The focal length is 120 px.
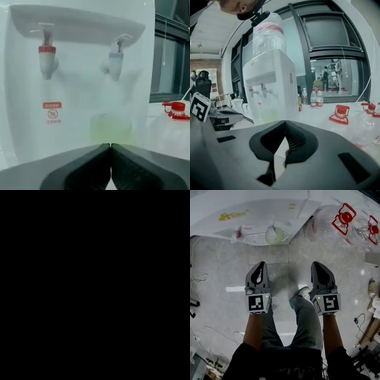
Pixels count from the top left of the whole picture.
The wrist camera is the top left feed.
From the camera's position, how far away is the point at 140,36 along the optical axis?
218 millimetres

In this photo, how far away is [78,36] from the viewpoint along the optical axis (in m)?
0.21

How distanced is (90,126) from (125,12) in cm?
23.2

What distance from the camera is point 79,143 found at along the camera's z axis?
25.7cm

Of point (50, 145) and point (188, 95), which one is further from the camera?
point (188, 95)

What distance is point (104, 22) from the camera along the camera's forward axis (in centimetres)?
19.4

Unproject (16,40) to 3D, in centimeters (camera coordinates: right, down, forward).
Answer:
(-13.0, -8.5, 17.2)

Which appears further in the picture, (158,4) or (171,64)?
(171,64)

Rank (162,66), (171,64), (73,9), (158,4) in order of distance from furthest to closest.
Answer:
(162,66), (171,64), (158,4), (73,9)

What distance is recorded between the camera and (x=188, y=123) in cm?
39.7

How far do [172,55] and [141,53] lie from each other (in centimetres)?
130.3

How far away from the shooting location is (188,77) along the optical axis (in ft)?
3.43

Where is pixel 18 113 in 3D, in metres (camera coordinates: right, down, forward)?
(-0.132, 0.034, 0.195)

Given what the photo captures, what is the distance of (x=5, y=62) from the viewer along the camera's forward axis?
0.16m

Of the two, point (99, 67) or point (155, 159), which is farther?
point (99, 67)

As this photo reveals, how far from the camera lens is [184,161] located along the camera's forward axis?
0.213 ft

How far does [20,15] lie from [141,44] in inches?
8.88

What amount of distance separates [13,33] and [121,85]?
0.22 m

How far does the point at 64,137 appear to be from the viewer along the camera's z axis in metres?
0.24

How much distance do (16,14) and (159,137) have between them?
60.9cm

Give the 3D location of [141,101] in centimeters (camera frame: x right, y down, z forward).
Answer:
(9.9, 1.5, 25.2)

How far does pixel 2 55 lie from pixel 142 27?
0.25 m

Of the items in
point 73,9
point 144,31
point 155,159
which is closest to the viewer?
point 155,159
